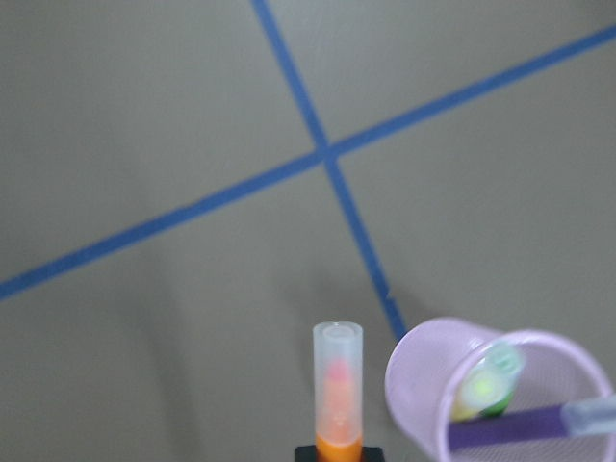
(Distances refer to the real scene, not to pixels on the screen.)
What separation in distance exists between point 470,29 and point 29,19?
0.300 metres

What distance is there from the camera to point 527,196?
1.049 ft

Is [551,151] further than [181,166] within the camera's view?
Yes

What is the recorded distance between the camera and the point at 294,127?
0.998 ft

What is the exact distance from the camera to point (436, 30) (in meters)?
0.319

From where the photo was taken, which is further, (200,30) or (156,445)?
(200,30)

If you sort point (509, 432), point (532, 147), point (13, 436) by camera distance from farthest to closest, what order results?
point (532, 147)
point (13, 436)
point (509, 432)

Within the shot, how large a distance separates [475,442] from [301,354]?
0.386ft

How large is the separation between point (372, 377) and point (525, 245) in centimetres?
14.2

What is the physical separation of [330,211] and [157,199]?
114 millimetres

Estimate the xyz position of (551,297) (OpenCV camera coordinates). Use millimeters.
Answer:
(172, 46, 315)

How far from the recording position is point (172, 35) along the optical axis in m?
0.299

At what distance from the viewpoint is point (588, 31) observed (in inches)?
13.09

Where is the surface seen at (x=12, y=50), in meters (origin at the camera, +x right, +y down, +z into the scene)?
(-0.191, -0.118, 0.287)

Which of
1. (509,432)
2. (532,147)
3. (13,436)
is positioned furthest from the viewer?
(532,147)

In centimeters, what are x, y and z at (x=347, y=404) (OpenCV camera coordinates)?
(1.3, 5.6, 14.6)

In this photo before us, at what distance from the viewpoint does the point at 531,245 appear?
31.7 cm

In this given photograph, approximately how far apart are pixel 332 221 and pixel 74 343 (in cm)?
18.2

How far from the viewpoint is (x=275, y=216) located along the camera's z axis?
0.299 meters

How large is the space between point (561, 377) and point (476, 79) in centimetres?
20.6

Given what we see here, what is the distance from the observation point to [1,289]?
0.278 metres

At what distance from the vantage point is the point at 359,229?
0.999 feet

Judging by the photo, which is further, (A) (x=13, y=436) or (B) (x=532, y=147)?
(B) (x=532, y=147)
